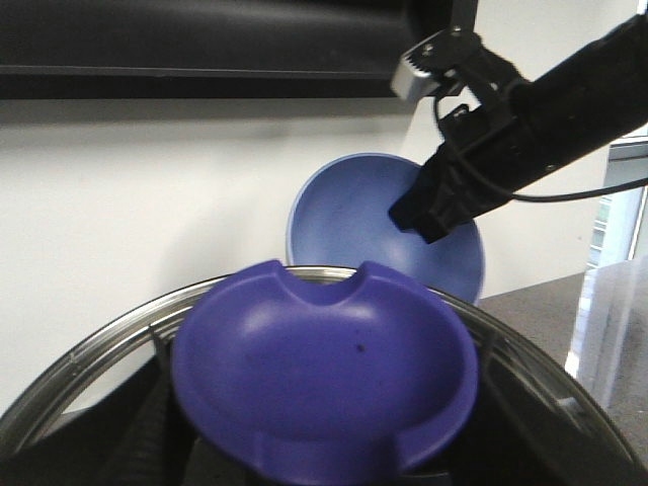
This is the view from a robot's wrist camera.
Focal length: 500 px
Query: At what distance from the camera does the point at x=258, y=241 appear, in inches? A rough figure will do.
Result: Looks like 21 in.
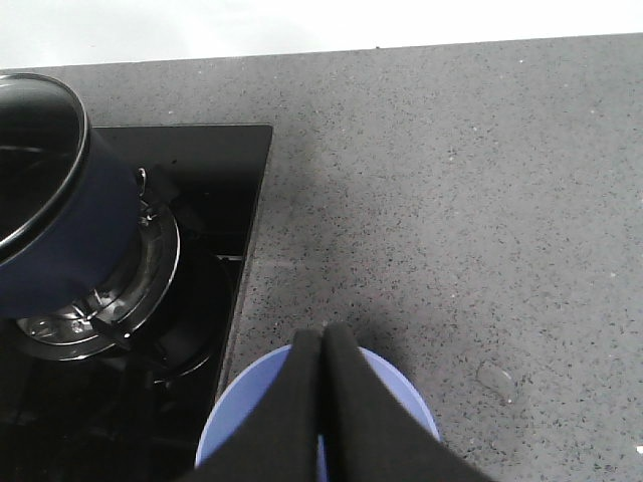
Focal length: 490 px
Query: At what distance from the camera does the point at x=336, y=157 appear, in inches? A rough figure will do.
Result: Looks like 19 in.
